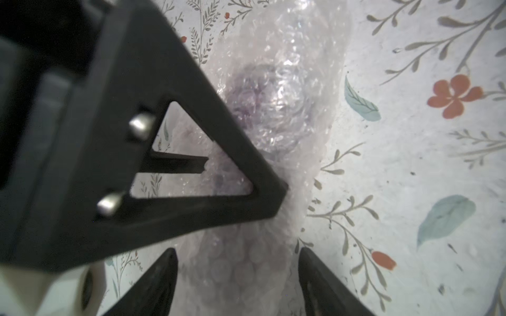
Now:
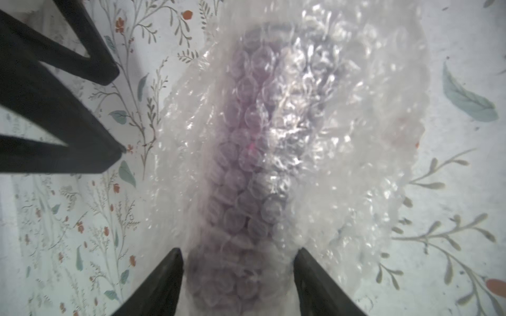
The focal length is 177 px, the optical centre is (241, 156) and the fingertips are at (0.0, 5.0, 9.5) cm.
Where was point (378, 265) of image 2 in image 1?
[296, 239]
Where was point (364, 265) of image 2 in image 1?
[288, 240]
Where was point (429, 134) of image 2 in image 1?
[335, 130]
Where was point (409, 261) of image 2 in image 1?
[318, 235]
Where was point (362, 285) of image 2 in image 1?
[287, 256]
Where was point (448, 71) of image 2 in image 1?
[348, 82]
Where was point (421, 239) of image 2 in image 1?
[327, 216]
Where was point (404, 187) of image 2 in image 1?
[317, 172]
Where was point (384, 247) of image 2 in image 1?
[301, 223]
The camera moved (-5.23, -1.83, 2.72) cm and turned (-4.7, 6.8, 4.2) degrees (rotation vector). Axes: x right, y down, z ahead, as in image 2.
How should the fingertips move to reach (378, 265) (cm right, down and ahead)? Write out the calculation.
In image 1: (296, 239)
Lens distortion: small
Without the rotation = (296, 239) rotated by (4.7, -6.8, -4.2) degrees = (277, 217)
Disparity in x = 277 − 378 = -101 px
Pixels from centre = 277 − 241 = 36 px
Depth = (focal length × move right − pixels from centre × move ahead) ÷ disparity = (177 × (-5.23) − 36 × 2.72) ÷ (-101) = (-925.71 − 97.92) ÷ (-101) = -1023.63 ÷ (-101) = 10.1 cm
Right of the camera ≈ 7.9 cm
Down from the camera ≈ 5.8 cm
Offset = (right, down, depth) − fingertips = (7.9, 5.8, 10.1) − (0.0, 5.0, 9.5) = (7.9, 0.8, 0.6) cm
Would closing now pinch that exact spot? no
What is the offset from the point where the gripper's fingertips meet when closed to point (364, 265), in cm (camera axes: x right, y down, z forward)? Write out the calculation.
In image 1: (288, 240)
Lens distortion: small
Without the rotation = (288, 240) rotated by (4.7, -6.8, -4.2) degrees = (270, 218)
Disparity in x = 270 − 364 = -94 px
Pixels from centre = 270 − 241 = 29 px
Depth = (focal length × move right − pixels from centre × move ahead) ÷ disparity = (177 × (-5.23) − 29 × 2.72) ÷ (-94) = (-925.71 − 78.88) ÷ (-94) = -1004.59 ÷ (-94) = 10.7 cm
Right of the camera ≈ 7.5 cm
Down from the camera ≈ 6.2 cm
Offset = (right, down, depth) − fingertips = (7.5, 6.2, 10.7) − (0.0, 5.0, 9.5) = (7.5, 1.2, 1.2) cm
Would closing now pinch that exact spot? no
